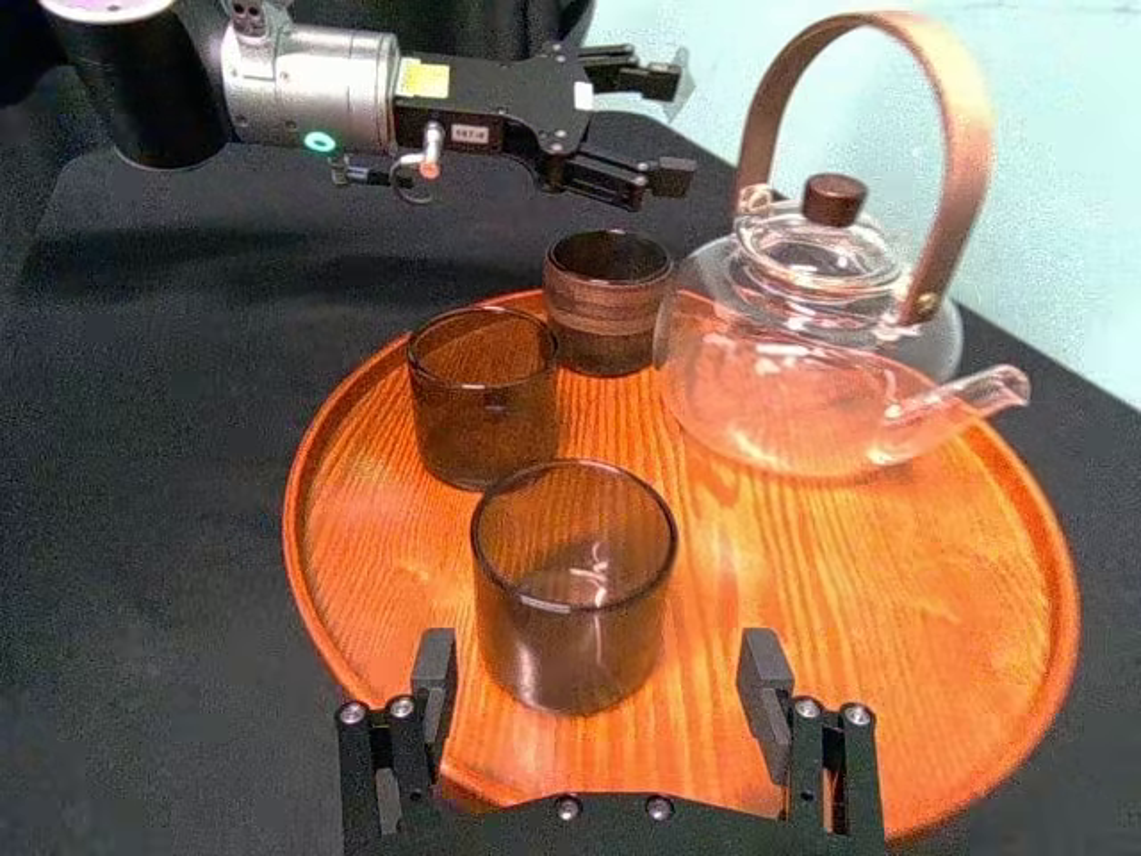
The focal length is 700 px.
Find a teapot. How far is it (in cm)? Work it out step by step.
Pixel: (806, 348)
Opposite edges: (793, 39), (855, 474)
Size in pixels = √((855 - 793)² + (474 - 39)²) = 439 px
True size ≈ 18.9 cm
Distance = focal length · true size / size in pixels = 700 · 18.9 / 439 = 30.1 cm
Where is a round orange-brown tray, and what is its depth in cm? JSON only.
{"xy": [917, 592], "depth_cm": 28.1}
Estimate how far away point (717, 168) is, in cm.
69.5
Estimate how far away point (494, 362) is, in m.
0.34
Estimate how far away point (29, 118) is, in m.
0.69
